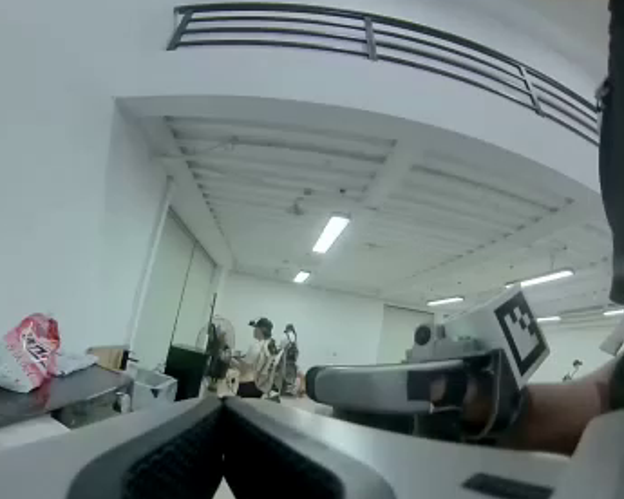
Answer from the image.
[request] The spot at (196,178) from the spot at (51,47), distance?
[A] 2.1 metres [B] 1.0 metres [C] 0.2 metres [D] 0.5 metres
[reply] [A]
[request] Nearer to camera: the spot at (51,47), or the spot at (279,138)?
[A] the spot at (279,138) [B] the spot at (51,47)
[reply] [B]
[request] Which is farther from the spot the photo was taken from, the spot at (196,178) or the spot at (138,304)?
[A] the spot at (138,304) [B] the spot at (196,178)
[reply] [B]
[request] Estimate the distance between the camera and the spot at (335,75).
[A] 0.9 metres [B] 0.5 metres [C] 0.3 metres [D] 1.6 metres
[reply] [D]
